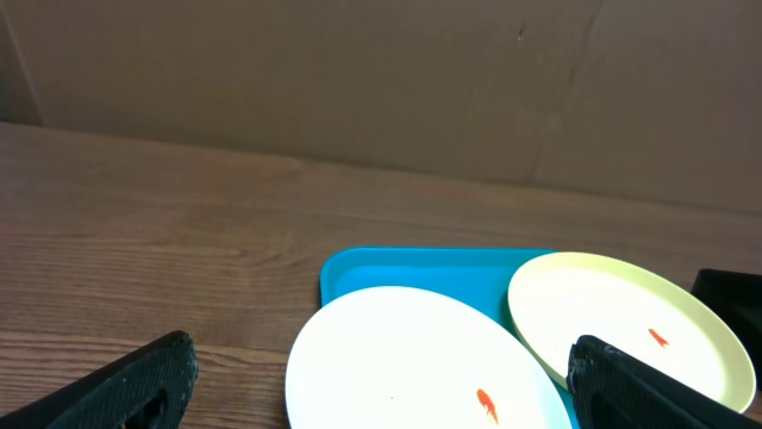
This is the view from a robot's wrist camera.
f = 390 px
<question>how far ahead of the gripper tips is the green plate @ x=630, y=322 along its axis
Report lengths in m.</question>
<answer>0.201 m</answer>
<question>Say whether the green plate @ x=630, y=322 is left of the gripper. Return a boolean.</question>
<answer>false</answer>
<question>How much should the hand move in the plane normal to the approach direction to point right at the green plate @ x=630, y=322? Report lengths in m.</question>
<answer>right 0.227 m / down 0.169 m</answer>
